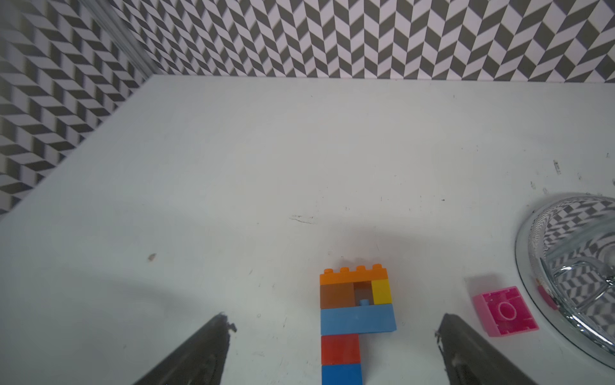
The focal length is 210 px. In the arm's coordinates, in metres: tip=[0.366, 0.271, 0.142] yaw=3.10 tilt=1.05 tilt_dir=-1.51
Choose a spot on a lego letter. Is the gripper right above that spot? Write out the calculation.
Lego letter: pixel (356, 317)
Spot straight below the gripper: (348, 337)
Offset right in the picture ~ 0.006 m
Offset up in the picture ~ 0.013 m
Picture right, in the arm's axes = (cos(yaw), sin(yaw)) = (cos(3.10), sin(3.10)) = (-0.999, 0.042)
Picture up, in the arm's axes = (-sin(yaw), cos(yaw)) = (-0.042, -0.999)
Move = offset right * picture right + offset up * picture up = 0.006 * (-0.999, 0.042) + 0.013 * (-0.042, -0.999) = (-0.007, -0.013) m
Target = tip + move = (0.366, 0.271) + (-0.007, -0.013) = (0.359, 0.258) m
Distance to move = sqrt((-0.007)**2 + (-0.013)**2) = 0.015 m
Lined up (within 0.02 m)? 0.015 < 0.02, so yes
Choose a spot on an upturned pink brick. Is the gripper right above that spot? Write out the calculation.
Upturned pink brick: pixel (505, 311)
Spot straight below the gripper: (348, 337)
Offset right in the picture ~ 0.130 m
Offset up in the picture ~ 0.018 m
Picture right, in the arm's axes = (cos(yaw), sin(yaw)) = (cos(3.10), sin(3.10)) = (-0.999, 0.042)
Picture up, in the arm's axes = (-sin(yaw), cos(yaw)) = (-0.042, -0.999)
Move = offset right * picture right + offset up * picture up = 0.130 * (-0.999, 0.042) + 0.018 * (-0.042, -0.999) = (-0.131, -0.013) m
Target = tip + move = (0.366, 0.271) + (-0.131, -0.013) = (0.235, 0.258) m
Distance to move = sqrt((-0.131)**2 + (-0.013)**2) = 0.132 m
Lined up (within 0.02 m)? 0.132 >= 0.02, so no
